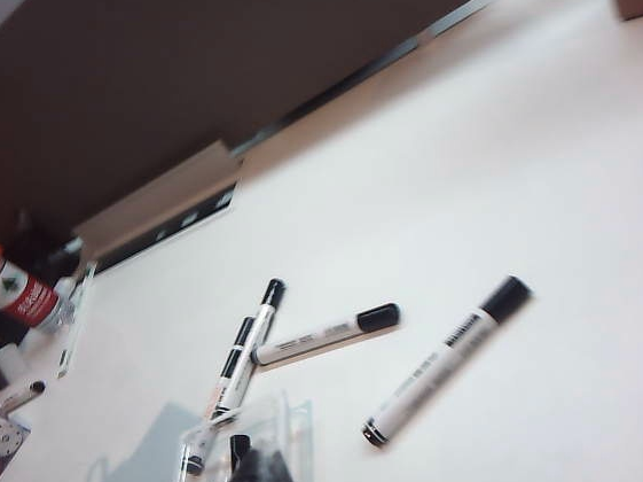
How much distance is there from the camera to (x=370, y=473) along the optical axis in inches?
12.95

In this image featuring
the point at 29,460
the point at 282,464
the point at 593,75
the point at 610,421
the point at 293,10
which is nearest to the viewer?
the point at 610,421

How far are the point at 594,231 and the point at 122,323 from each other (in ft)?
1.867

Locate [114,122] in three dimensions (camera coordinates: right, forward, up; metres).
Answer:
(-0.320, 0.804, 0.183)

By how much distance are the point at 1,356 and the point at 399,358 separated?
2.284 ft

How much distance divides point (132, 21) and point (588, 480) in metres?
0.704

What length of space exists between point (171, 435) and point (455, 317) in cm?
27.8

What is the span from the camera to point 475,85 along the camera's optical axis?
56.3 centimetres

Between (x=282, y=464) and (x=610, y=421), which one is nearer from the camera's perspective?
(x=610, y=421)

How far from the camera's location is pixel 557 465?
27.0 centimetres

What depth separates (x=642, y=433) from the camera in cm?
25.8

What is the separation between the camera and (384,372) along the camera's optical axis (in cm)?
37.5

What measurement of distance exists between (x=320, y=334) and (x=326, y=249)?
11.7cm

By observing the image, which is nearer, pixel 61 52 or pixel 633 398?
pixel 633 398

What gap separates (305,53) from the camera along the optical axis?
0.711 meters

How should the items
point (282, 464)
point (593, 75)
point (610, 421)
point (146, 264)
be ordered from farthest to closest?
point (146, 264)
point (593, 75)
point (282, 464)
point (610, 421)

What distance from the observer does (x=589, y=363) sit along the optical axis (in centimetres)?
29.6

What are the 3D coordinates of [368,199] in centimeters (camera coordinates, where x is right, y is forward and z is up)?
(4.8, 53.8, 4.3)

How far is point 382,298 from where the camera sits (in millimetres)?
428

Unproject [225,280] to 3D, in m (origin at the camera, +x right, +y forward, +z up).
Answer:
(-0.111, 0.599, -0.046)

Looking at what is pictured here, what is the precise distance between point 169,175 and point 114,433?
1.400 ft

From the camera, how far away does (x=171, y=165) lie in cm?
86.0

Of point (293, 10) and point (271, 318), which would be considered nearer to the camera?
point (271, 318)
